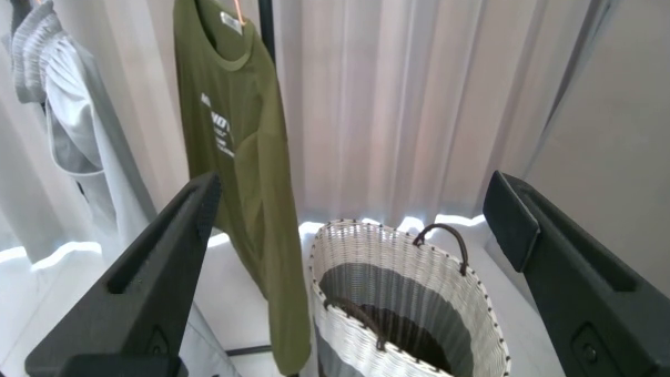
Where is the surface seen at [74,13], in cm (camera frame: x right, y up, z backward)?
(-75.7, 50.9, -101.6)

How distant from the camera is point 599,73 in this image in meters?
1.175

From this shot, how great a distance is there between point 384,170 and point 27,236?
1450 mm

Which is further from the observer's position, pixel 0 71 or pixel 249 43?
pixel 0 71

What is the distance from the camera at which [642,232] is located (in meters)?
1.007

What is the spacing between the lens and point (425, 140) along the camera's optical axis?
148.3 cm

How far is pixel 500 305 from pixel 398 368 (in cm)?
83.0

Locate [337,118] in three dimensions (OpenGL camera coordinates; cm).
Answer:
(1.3, 26.9, -136.4)

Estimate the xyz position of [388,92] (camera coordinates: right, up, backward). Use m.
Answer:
(0.200, 0.354, -1.321)

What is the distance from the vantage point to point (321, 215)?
64.70 inches

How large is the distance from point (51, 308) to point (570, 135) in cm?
191.4

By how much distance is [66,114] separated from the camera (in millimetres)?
418

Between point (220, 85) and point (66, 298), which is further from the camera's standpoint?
point (66, 298)

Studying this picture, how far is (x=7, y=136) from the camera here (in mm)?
1195

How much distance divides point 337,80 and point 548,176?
34.19 inches

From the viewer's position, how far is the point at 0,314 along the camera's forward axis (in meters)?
1.168

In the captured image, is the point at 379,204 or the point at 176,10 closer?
the point at 176,10

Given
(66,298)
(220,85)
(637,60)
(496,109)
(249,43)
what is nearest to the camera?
(249,43)

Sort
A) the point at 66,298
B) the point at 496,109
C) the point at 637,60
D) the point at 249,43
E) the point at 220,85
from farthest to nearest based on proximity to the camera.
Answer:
the point at 496,109, the point at 66,298, the point at 637,60, the point at 220,85, the point at 249,43

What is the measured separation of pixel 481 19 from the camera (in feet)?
4.083

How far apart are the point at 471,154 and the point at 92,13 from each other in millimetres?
1471

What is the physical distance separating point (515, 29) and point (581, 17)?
273 millimetres

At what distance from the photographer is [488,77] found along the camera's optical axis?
1.380 m
